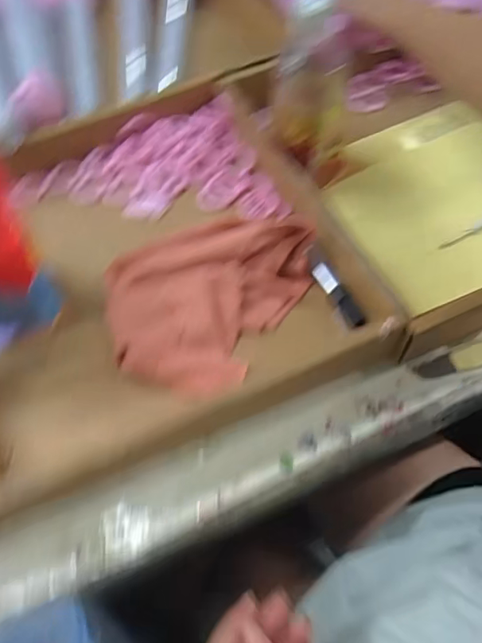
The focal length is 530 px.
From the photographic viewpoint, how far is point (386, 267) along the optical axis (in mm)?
495

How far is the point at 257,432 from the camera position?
43.6 centimetres

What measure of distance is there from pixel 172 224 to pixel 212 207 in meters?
0.05

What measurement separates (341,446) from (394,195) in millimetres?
276

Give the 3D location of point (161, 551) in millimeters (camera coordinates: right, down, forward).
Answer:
(-58, 167, 387)

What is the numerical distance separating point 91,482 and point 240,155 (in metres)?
0.38

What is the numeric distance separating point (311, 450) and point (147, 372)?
0.489ft

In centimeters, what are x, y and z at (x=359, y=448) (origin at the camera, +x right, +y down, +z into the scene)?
(9.4, 10.1, 42.6)

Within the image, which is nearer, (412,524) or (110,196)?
(412,524)

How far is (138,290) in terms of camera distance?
1.572 feet

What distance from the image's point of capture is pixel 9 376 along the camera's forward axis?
17.32 inches

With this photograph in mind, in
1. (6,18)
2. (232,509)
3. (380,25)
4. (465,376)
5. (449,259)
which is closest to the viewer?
(232,509)

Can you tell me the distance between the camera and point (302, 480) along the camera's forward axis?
41.5cm

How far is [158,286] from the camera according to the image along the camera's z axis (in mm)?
479

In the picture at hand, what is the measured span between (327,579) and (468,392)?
194 millimetres

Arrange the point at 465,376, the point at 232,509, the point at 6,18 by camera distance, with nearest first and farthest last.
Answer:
1. the point at 232,509
2. the point at 465,376
3. the point at 6,18

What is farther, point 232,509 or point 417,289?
point 417,289

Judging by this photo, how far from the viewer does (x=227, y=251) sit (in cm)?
47.4

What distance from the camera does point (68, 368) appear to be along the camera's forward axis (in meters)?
0.46

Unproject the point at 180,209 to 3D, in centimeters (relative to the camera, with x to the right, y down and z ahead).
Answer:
(-6.3, -11.7, 54.3)

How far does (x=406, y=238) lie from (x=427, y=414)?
176 mm

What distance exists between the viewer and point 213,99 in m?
0.59

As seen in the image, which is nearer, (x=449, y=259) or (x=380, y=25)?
(x=449, y=259)
